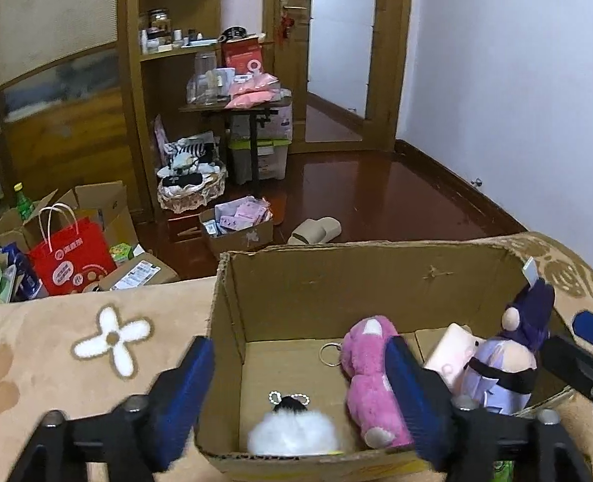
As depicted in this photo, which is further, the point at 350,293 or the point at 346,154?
the point at 346,154

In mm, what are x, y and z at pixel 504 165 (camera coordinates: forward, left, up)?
(1223, -1007, 383)

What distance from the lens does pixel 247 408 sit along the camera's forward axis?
0.221m

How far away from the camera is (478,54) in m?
1.176

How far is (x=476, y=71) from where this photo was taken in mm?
1229

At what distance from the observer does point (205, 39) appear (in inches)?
40.68

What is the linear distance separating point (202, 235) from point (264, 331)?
34.60 inches

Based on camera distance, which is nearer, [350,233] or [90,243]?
[90,243]

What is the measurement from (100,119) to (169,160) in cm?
35.2

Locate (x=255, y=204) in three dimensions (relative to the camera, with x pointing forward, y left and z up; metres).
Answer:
(1.109, 0.148, 0.133)

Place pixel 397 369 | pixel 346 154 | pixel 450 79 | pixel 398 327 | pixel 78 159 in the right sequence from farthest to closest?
pixel 346 154 > pixel 450 79 > pixel 78 159 > pixel 398 327 > pixel 397 369

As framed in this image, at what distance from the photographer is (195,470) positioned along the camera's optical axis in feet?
0.574

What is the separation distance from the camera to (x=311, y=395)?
234mm

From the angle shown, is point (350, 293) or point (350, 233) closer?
point (350, 293)

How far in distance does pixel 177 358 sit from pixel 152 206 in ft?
3.522

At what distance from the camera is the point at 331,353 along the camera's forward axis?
267mm

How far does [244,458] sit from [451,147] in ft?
6.083

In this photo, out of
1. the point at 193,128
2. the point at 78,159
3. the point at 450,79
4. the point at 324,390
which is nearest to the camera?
the point at 324,390

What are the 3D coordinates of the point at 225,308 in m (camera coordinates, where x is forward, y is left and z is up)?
(0.203, 0.048, -0.045)

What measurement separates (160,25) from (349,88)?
1.223m

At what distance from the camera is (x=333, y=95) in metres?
1.795

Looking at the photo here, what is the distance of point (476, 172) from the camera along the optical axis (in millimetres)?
1430

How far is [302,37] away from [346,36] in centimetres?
29.4
